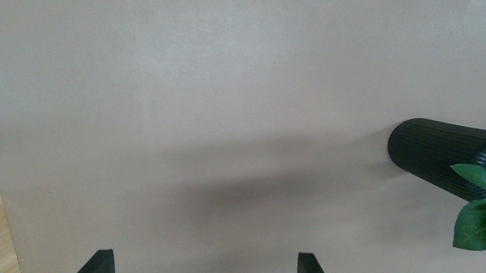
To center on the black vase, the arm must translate right.
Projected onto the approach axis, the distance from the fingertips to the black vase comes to 27.8 centimeters.
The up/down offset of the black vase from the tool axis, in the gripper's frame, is 2.4 centimeters up.
